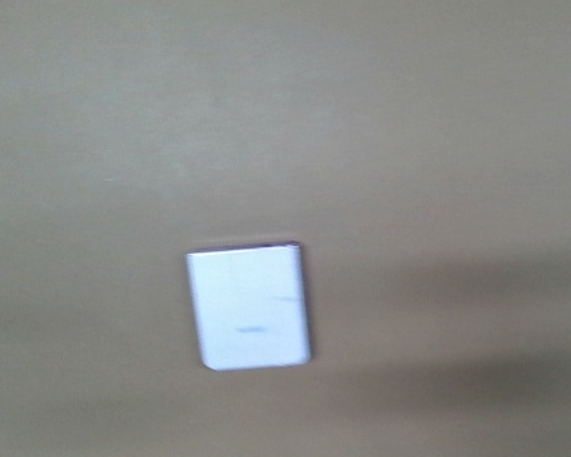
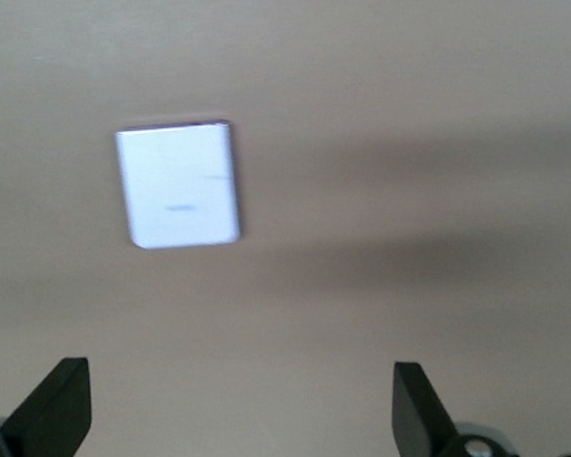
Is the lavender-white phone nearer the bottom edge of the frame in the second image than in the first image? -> no
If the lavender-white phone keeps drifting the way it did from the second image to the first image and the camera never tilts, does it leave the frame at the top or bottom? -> bottom
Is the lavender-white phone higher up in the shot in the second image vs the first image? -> yes
